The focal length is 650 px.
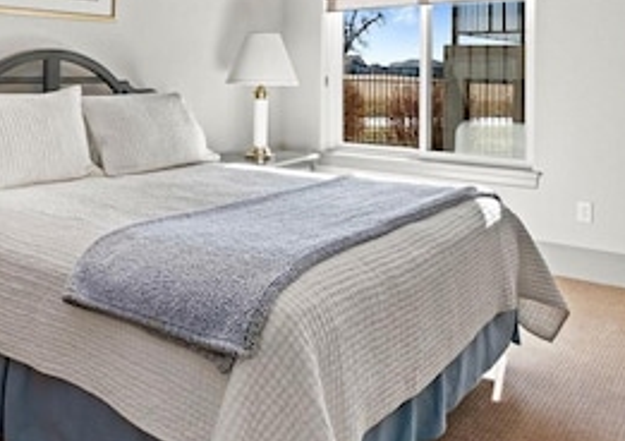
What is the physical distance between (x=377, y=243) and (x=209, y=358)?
62cm

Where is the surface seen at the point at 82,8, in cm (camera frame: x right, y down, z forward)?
(-123, -113, 325)

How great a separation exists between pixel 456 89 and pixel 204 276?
123 inches

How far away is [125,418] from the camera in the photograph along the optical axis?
1.71m

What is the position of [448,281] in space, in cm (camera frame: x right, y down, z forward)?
(40, 16, 208)

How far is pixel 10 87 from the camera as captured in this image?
3030 millimetres

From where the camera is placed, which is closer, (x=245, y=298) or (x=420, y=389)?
(x=245, y=298)

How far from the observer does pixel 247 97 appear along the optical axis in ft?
14.9

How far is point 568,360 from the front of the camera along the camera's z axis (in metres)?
2.97

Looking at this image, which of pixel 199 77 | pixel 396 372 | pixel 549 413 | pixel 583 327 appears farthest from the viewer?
pixel 199 77

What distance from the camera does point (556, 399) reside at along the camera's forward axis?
264cm

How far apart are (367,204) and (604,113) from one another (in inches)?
81.3

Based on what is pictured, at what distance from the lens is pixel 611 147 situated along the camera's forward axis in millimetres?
3727

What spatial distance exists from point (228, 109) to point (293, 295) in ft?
10.0

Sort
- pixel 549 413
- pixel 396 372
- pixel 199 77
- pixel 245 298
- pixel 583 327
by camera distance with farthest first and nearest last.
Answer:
1. pixel 199 77
2. pixel 583 327
3. pixel 549 413
4. pixel 396 372
5. pixel 245 298

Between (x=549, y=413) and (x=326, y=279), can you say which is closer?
(x=326, y=279)

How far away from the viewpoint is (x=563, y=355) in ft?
9.88

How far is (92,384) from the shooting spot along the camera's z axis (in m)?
1.75

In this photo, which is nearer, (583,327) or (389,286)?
(389,286)

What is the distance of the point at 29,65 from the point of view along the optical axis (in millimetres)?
3095

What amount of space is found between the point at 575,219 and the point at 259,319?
295 cm

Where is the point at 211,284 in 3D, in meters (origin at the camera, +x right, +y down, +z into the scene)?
(-0.24, 0.14, 1.57)

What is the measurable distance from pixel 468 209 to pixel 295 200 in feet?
2.00
